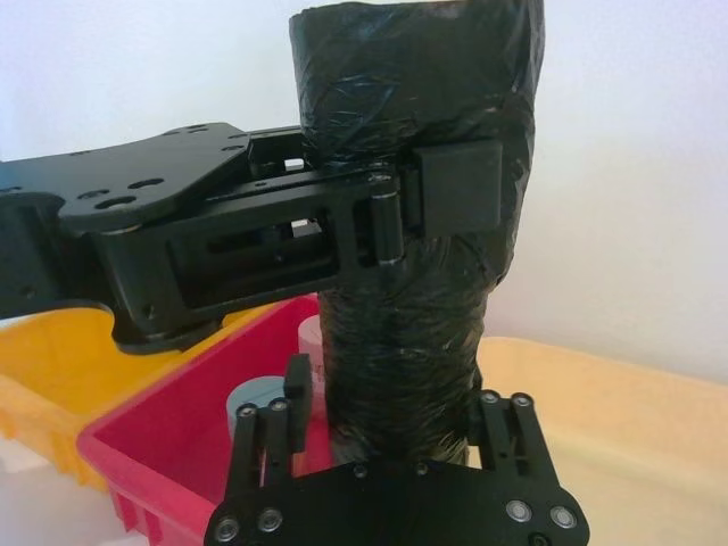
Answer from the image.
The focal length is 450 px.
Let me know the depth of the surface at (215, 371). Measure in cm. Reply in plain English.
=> Roughly 35.7 cm from the viewpoint.
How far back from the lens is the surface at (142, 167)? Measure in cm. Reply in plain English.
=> Somewhere near 9.2 cm.
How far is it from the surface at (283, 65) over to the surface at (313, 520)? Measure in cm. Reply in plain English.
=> Roughly 44.1 cm.
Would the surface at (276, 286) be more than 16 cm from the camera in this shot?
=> No.
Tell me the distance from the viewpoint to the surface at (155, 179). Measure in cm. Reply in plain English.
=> Around 8.2 cm.
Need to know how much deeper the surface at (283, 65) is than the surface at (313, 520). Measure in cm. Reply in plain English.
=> 34.5 cm more distance.
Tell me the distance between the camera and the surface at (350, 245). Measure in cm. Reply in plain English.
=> About 9.4 cm from the camera.
